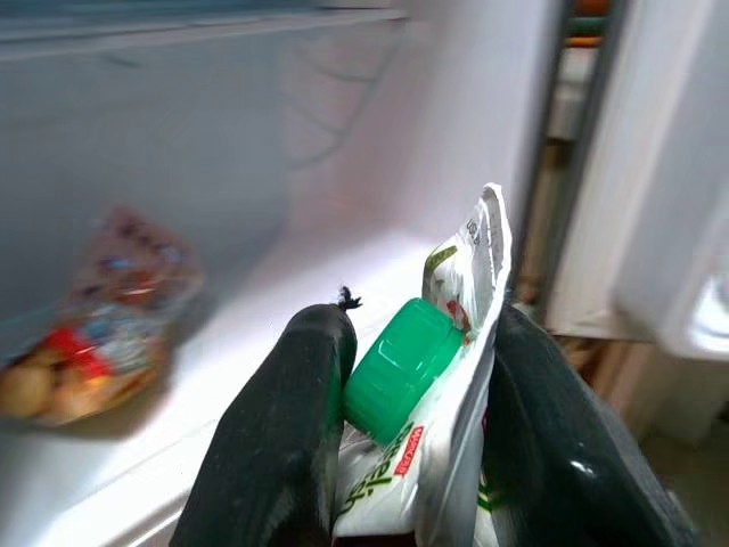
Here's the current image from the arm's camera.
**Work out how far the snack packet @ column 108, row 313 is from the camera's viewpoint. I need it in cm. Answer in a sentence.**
The distance from the camera to the snack packet @ column 108, row 313 is 24.7 centimeters.

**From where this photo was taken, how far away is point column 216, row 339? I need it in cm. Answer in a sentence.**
From where the picture was taken, point column 216, row 339 is about 30.9 centimeters away.

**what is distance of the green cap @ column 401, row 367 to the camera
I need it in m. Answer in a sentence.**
The distance between the lens and the green cap @ column 401, row 367 is 0.078 meters.

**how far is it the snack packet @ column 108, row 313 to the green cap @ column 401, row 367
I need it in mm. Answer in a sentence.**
The vector from the snack packet @ column 108, row 313 to the green cap @ column 401, row 367 has a length of 223 millimeters.

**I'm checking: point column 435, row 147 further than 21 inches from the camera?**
No.

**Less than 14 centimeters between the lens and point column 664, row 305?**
No.

